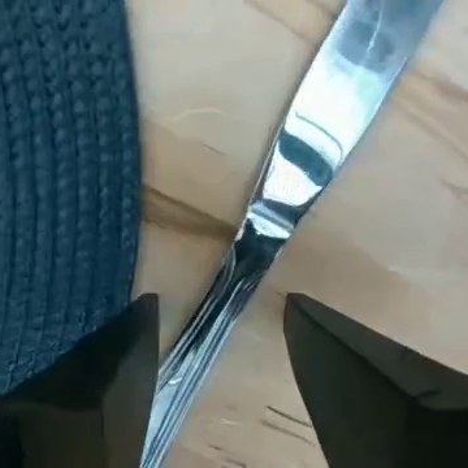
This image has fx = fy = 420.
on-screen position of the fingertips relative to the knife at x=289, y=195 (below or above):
below
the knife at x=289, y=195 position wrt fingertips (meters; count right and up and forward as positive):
+0.02, +0.03, +0.01
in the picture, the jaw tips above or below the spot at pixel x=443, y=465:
above
